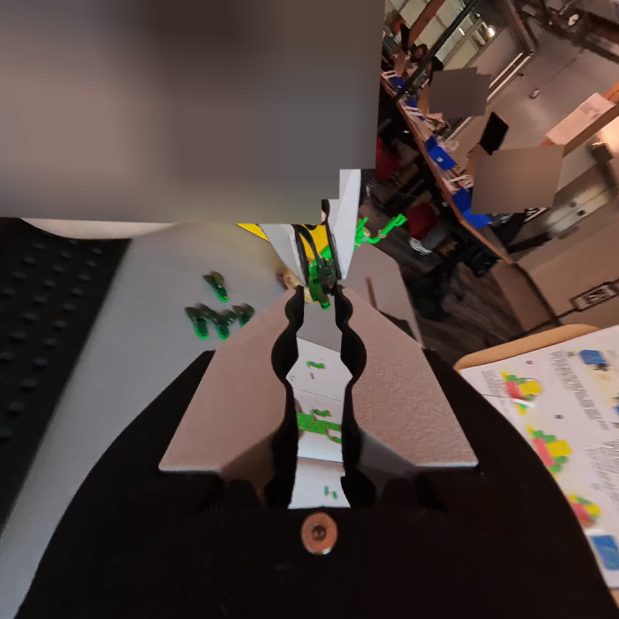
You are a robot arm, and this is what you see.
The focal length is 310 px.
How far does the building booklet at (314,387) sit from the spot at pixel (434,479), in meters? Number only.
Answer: 0.450
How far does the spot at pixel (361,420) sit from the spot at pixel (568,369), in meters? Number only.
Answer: 0.522
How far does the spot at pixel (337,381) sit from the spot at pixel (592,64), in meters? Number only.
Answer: 7.069
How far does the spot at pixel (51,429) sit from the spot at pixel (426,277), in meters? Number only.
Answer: 2.665
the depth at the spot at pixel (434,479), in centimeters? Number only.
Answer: 6.0
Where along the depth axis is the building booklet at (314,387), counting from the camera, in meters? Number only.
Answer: 0.500
